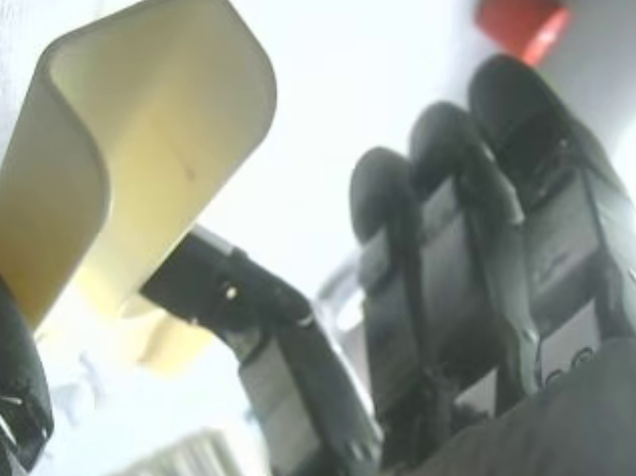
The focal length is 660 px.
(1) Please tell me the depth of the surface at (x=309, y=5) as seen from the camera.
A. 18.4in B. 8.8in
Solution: B.
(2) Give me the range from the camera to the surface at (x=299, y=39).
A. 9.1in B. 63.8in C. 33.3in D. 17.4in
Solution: A.
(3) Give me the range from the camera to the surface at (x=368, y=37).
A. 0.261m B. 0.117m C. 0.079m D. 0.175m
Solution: A.
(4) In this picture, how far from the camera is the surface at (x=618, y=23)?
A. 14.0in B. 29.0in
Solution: A.
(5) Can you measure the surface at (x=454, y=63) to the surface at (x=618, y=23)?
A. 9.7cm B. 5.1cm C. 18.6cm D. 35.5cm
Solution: A.
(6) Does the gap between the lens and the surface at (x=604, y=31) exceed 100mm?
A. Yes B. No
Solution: A.
